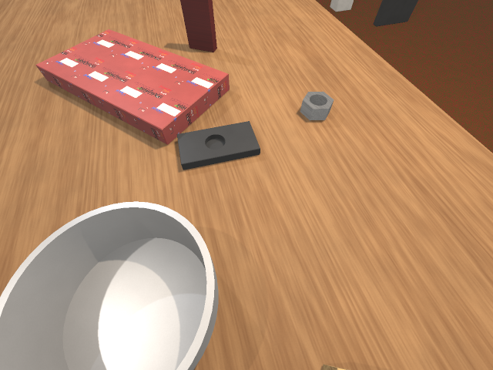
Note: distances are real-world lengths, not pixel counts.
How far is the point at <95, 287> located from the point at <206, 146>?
15.4cm
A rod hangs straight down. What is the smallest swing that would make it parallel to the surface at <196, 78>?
90 deg
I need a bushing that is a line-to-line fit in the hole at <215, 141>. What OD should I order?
2.2cm
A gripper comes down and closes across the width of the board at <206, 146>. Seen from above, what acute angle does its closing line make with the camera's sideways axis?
75 deg
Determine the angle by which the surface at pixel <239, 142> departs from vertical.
90 deg
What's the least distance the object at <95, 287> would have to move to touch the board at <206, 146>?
7.0cm
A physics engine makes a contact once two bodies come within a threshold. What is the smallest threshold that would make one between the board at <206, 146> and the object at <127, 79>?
0.5cm
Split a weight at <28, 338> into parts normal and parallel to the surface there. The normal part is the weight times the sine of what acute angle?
3 deg
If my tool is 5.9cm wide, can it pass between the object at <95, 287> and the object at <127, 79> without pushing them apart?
yes
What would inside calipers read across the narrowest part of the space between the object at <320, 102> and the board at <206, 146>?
6.8cm
